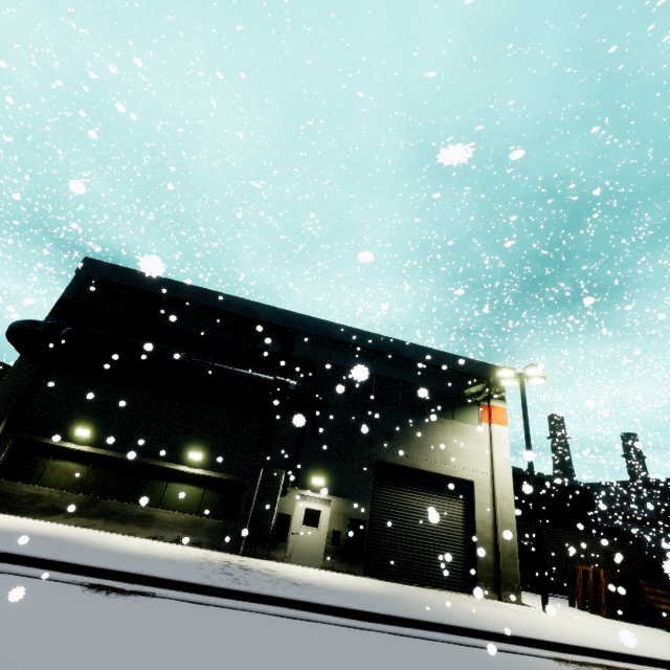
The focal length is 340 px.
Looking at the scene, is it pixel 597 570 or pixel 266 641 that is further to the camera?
pixel 597 570

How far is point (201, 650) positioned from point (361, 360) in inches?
541

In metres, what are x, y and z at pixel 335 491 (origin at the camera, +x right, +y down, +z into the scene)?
(0.02, 6.84, 14.64)

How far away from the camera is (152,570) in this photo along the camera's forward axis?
764cm

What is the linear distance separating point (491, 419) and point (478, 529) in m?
5.31

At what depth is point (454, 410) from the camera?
58.3 ft

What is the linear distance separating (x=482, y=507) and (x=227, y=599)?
1278 centimetres

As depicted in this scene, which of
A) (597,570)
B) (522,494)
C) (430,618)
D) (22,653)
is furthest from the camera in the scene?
(522,494)

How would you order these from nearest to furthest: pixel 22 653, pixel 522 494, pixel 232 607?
pixel 22 653 < pixel 232 607 < pixel 522 494

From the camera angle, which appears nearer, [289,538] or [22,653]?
[22,653]

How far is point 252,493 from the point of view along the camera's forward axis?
45.6 feet

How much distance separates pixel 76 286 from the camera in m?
15.9

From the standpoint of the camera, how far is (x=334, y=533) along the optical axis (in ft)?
45.2

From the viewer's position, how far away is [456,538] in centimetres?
1517

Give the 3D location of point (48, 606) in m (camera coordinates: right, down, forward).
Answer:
(-4.52, 4.29, 5.29)

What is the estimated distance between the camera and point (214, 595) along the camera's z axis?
23.7 ft

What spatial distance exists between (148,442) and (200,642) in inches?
415

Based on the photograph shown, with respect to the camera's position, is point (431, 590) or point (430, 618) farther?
point (431, 590)

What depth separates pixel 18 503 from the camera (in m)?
12.1

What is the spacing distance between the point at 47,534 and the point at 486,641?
11.8 metres

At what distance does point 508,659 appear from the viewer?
7188 mm

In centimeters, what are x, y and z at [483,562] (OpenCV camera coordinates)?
(649, 998, 1469)

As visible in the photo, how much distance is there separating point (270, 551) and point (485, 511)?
32.5ft
